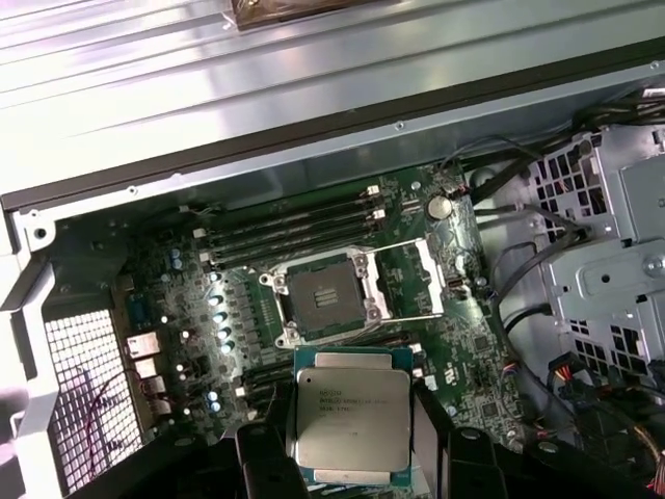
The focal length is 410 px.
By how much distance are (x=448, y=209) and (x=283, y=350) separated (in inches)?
7.31

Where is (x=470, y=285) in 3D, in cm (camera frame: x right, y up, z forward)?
(12.1, -2.4, 35.7)

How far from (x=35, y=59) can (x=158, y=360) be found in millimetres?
305

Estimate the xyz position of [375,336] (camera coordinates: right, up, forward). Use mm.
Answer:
(39, -67, 352)

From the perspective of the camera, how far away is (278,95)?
38.5 cm

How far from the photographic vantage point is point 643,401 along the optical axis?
11.17 inches

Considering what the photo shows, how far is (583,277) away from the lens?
0.276m

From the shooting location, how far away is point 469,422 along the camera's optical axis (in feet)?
1.166

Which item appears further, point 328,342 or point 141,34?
point 141,34

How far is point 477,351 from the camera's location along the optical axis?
356mm

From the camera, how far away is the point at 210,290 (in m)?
0.352

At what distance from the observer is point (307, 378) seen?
15.0cm

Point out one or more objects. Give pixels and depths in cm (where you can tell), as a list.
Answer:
- cpu cover [411,274]: 35.6 cm
- perforated drive cage [612,238]: 27.9 cm
- grey case wall [308,165]
- green motherboard [477,343]: 35.6 cm

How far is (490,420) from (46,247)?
35.3 centimetres

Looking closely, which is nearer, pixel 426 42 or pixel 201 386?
pixel 201 386

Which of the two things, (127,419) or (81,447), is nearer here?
(81,447)

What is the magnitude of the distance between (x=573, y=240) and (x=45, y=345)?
33.7 centimetres

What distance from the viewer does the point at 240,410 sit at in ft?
1.116
